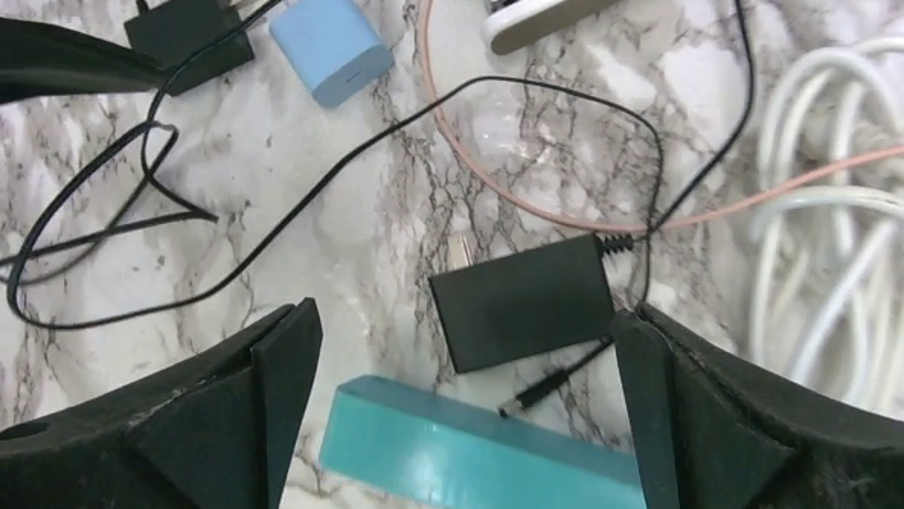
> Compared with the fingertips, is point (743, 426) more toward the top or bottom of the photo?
bottom
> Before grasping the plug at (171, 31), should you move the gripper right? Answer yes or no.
no
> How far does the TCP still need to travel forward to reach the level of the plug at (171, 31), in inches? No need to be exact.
7 inches
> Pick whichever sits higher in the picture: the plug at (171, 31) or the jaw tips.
the plug at (171, 31)
